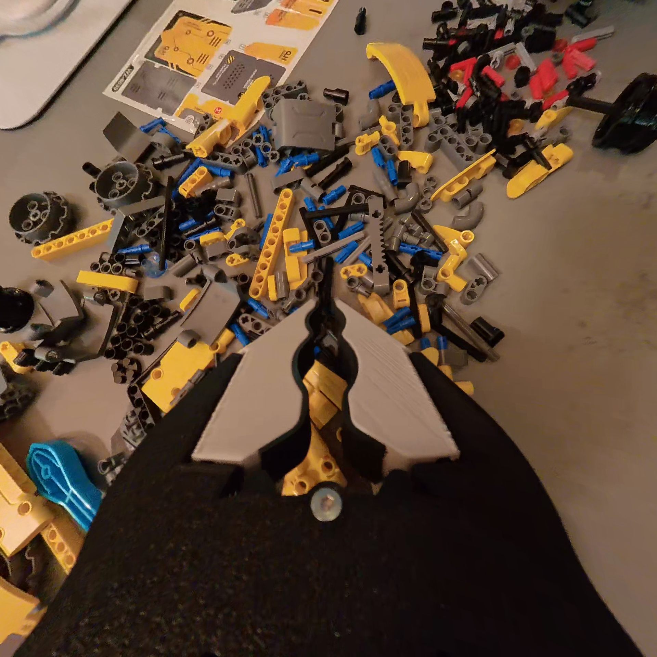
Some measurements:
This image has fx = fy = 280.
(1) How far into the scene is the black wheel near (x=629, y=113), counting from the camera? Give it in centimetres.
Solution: 14 centimetres
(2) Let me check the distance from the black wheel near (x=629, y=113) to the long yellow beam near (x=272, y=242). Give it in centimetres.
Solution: 20 centimetres
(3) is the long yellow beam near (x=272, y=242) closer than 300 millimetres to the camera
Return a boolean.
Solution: True
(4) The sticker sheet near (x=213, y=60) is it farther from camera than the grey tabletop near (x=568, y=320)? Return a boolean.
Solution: True
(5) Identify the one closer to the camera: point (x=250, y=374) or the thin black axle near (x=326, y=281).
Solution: Point (x=250, y=374)
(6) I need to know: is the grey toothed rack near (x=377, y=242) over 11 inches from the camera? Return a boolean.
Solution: False
